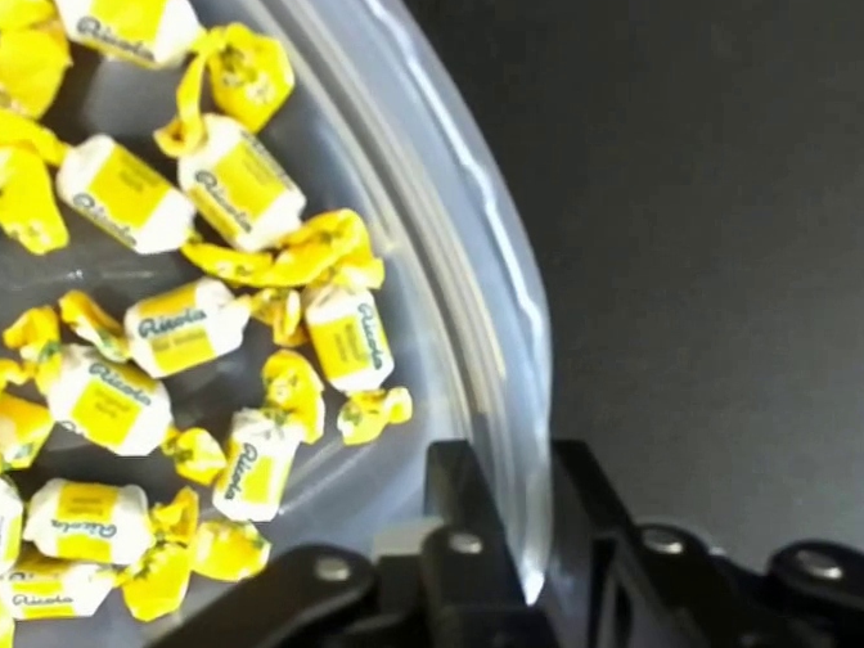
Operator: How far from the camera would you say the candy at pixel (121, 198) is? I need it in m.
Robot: About 0.182 meters.
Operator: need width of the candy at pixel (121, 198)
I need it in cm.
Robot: About 1.6 centimeters.
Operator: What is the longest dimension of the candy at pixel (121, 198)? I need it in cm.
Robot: About 2.7 centimeters.
